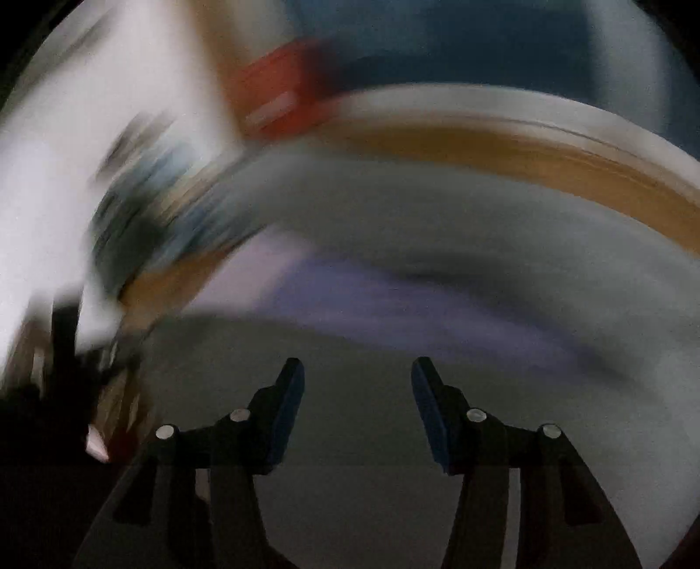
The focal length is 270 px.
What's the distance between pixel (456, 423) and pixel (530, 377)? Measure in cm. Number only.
14.4

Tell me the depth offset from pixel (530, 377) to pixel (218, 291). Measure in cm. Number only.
17.4

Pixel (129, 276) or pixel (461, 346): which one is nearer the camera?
pixel (461, 346)

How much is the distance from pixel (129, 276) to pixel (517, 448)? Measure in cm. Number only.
76.8

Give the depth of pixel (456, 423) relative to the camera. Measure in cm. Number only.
7.5

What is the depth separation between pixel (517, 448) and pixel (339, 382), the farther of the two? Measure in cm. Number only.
15.3

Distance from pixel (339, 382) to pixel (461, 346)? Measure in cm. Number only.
10.5

